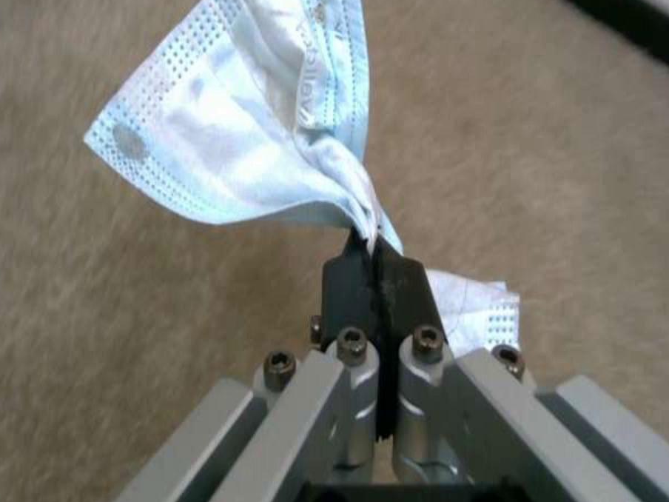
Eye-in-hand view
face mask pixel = (252,132)
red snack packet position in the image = not visible
